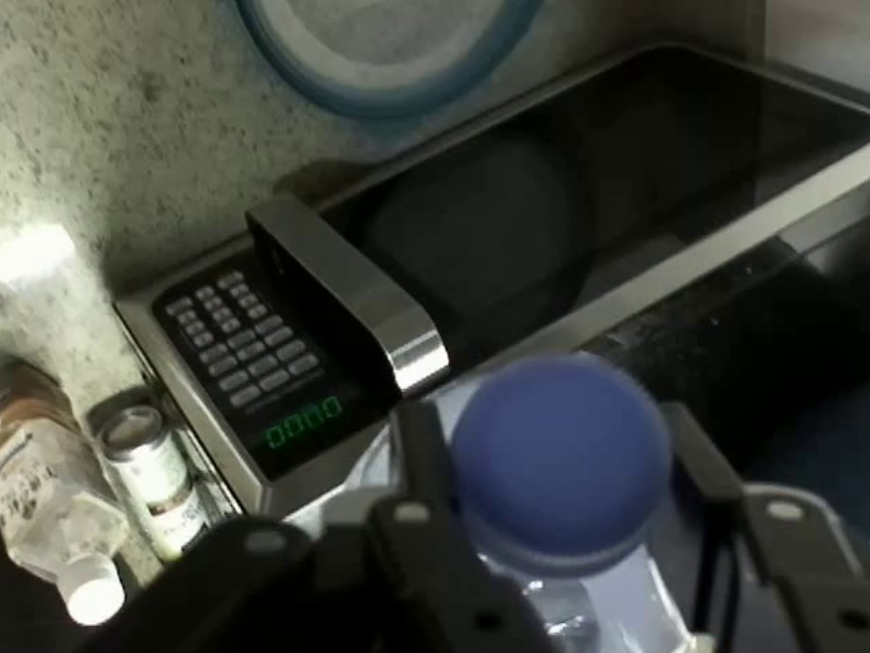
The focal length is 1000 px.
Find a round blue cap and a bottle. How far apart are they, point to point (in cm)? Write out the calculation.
Round blue cap: at (562, 460), depth ≈ 14.7 cm
Bottle: at (61, 517), depth ≈ 57.3 cm
Gap in the image plane ≈ 21.5 cm
Depth gap = 57.3 − 14.7 = 42.6 cm
Straight-line distance = √(gap in the image plane² + depth gap²) = √(21.5² + 42.6²) = 47.7 cm
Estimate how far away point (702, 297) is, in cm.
56.8
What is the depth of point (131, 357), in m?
0.74
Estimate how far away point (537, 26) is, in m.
0.76
